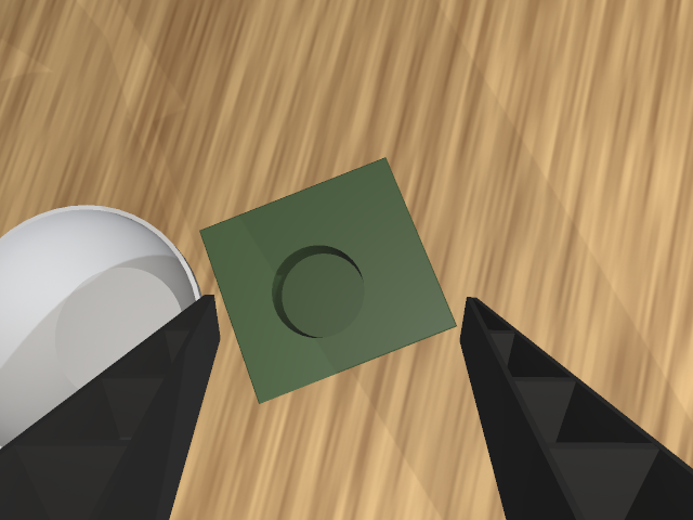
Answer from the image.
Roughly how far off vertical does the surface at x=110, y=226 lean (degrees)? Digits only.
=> 27
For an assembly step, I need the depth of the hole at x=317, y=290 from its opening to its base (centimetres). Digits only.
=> 2.0
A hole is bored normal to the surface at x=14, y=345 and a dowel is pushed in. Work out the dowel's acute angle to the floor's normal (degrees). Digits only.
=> 55
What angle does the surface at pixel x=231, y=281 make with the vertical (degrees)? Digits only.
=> 90
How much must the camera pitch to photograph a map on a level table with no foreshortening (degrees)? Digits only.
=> 9
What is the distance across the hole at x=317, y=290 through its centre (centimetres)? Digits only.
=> 3.5
